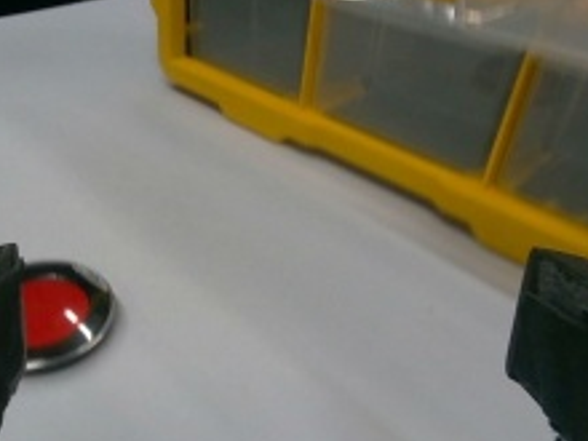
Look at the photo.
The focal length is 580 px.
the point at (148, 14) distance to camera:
0.601m
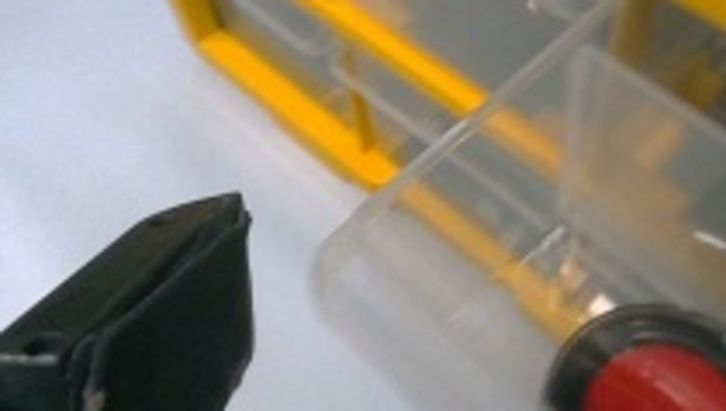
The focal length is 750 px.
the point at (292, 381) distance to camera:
0.336m
